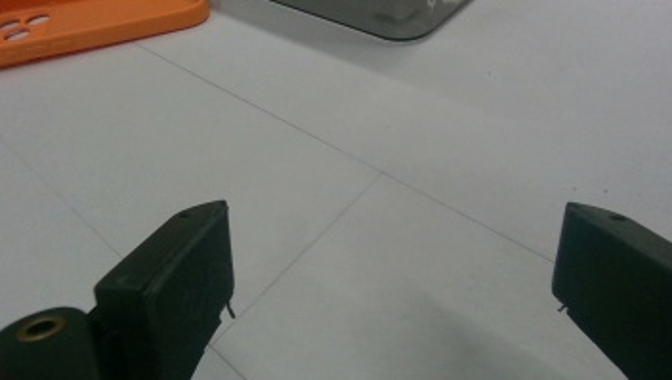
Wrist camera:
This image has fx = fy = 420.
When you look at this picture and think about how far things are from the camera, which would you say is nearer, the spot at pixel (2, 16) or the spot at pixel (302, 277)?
the spot at pixel (302, 277)

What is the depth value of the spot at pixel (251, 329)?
~137 mm

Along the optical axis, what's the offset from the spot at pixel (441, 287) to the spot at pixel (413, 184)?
~30 mm

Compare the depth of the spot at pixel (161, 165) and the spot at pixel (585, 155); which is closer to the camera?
the spot at pixel (585, 155)

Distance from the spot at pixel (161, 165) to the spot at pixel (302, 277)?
~92 mm

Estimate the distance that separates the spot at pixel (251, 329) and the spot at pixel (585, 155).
~147 mm

